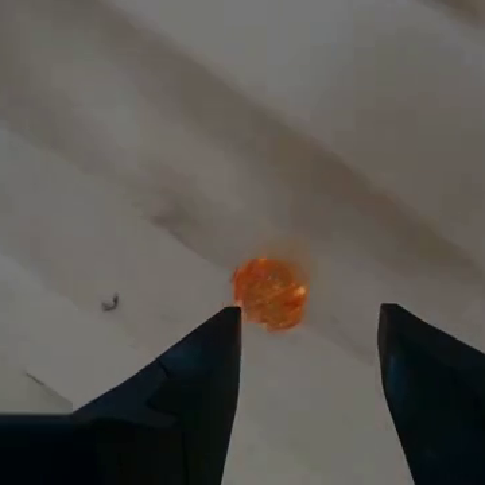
Question: Advance the TCP 4.1 cm along its approach direction: would it remain short of the lone orange trinket?
Answer: No

Question: Is the lone orange trinket rightward of where the gripper currently is?
Answer: No

